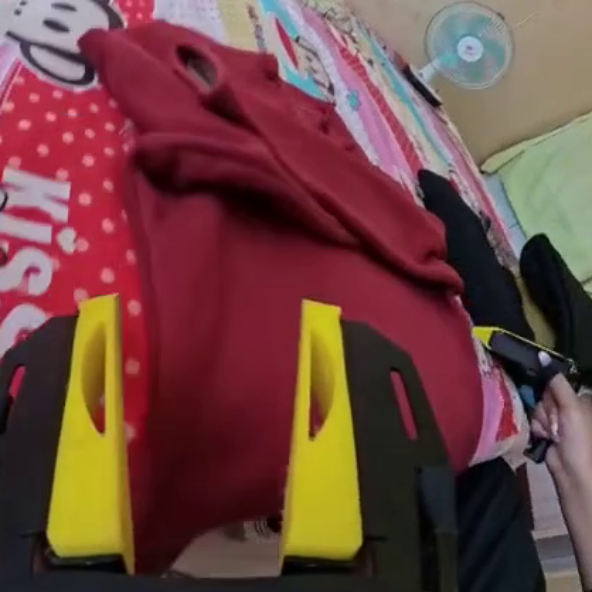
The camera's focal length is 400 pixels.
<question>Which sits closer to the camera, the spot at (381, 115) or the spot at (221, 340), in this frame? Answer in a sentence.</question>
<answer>Measured from the camera, the closer of the spot at (381, 115) and the spot at (221, 340) is the spot at (221, 340).</answer>
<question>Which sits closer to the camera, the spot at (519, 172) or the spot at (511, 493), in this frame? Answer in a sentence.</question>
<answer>Measured from the camera, the closer of the spot at (519, 172) and the spot at (511, 493) is the spot at (511, 493).</answer>
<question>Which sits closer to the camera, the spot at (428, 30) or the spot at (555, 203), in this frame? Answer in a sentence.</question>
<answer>Measured from the camera, the closer of the spot at (428, 30) and the spot at (555, 203) is the spot at (428, 30).</answer>
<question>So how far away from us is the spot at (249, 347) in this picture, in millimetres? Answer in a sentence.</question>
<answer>The spot at (249, 347) sits 232 millimeters from the camera.</answer>
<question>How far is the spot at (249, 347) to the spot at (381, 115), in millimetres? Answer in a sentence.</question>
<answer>Taking depth into account, the spot at (249, 347) and the spot at (381, 115) are 780 millimeters apart.</answer>
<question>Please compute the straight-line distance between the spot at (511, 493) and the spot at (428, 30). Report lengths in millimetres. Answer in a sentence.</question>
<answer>The spot at (511, 493) and the spot at (428, 30) are 1683 millimeters apart.</answer>
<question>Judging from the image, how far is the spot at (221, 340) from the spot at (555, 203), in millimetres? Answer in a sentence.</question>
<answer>The real-world distance between the spot at (221, 340) and the spot at (555, 203) is approximately 2550 millimeters.</answer>
